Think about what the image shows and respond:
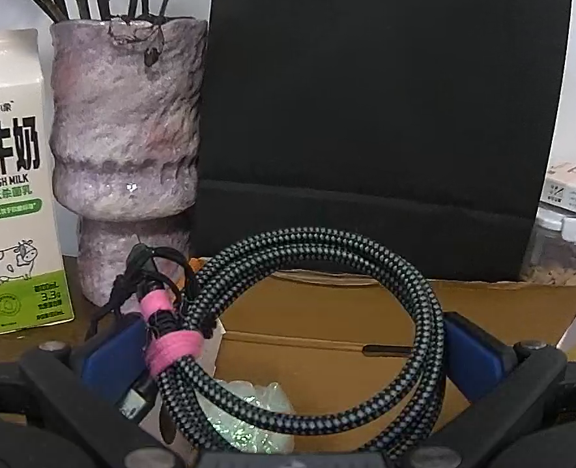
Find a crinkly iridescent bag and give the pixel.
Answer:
(260, 442)

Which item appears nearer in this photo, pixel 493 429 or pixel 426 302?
pixel 493 429

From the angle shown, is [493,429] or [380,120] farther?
[380,120]

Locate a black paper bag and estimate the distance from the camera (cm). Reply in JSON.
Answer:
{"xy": [380, 90], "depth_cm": 31.1}

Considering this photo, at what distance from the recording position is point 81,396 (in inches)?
3.01

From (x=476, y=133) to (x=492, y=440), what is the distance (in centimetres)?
28.5

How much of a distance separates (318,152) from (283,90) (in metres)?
0.049

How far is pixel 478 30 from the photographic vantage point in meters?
0.285

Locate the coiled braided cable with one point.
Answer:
[310,339]

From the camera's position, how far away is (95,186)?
0.330 metres

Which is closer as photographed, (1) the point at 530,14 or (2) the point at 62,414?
(2) the point at 62,414

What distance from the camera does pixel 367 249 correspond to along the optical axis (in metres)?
0.156

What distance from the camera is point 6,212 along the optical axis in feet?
1.023

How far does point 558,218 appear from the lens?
1.108 ft

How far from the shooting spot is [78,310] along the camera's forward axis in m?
0.389

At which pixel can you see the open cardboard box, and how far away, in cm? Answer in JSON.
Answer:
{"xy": [504, 312], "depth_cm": 35.6}

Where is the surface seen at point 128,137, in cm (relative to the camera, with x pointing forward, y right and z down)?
(31.8, -11.0, -6.5)

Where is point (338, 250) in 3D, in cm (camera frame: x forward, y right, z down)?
(15.9, 1.7, 0.5)

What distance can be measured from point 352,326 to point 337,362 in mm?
30

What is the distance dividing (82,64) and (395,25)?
21.4 centimetres

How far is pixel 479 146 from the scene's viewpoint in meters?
0.315

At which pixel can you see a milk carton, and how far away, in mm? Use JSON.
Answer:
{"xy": [7, 182], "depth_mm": 305}
